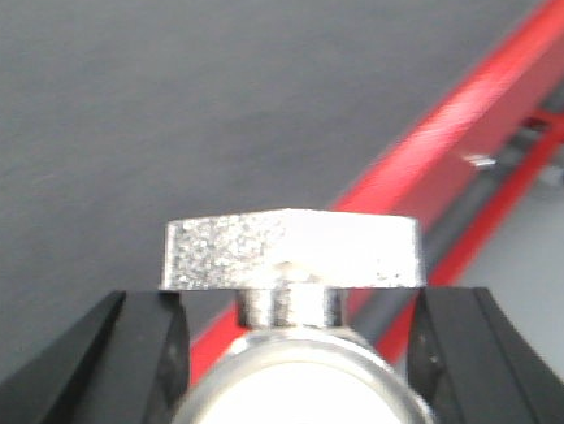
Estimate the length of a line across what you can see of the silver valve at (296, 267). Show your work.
Actual span ≈ 4.6 cm
Edges: (162, 270), (420, 266)
Span in pixels = √((420 - 162)² + (270 - 266)²) = 258 px
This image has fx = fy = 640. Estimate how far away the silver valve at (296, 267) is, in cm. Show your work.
Depth = focal length × actual span / span in pixels = 640 × 4.6 / 258 = 11.4 cm
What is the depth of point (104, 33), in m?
0.650
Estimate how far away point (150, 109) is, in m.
0.547
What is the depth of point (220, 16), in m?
0.662
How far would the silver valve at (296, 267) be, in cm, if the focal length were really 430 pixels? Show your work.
Depth = focal length × actual span / span in pixels = 430 × 4.6 / 258 = 7.7 cm
